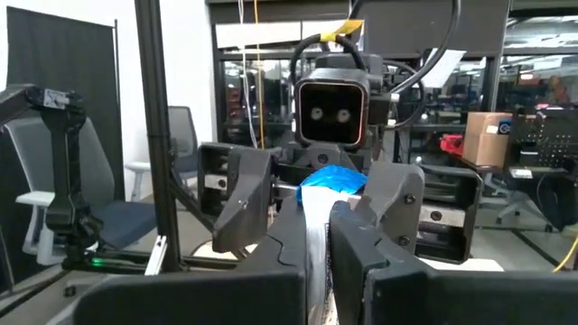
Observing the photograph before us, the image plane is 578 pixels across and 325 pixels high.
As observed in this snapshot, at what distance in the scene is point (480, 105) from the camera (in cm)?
346.3

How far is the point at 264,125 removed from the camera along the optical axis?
3494 mm

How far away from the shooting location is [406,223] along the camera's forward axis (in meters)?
0.160

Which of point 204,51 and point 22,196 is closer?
point 22,196

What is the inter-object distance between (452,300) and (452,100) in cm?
403.0

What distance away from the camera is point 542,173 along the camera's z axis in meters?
1.932

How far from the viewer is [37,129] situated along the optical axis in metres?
1.452

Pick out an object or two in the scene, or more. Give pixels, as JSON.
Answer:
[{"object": "packet", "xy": [327, 181]}]

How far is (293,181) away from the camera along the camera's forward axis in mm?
197

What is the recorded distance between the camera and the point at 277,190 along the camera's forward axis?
0.192 m

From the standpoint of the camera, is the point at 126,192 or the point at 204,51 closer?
the point at 126,192

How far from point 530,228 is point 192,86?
3837mm

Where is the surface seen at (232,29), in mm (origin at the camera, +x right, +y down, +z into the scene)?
(-721, -1549, 3376)

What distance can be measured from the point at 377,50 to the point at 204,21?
217.0cm

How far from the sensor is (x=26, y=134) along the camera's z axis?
1.409 m

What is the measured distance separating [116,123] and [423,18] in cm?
356.6

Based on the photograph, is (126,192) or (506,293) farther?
(126,192)

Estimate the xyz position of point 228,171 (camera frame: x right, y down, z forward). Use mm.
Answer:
(-43, 6, 189)
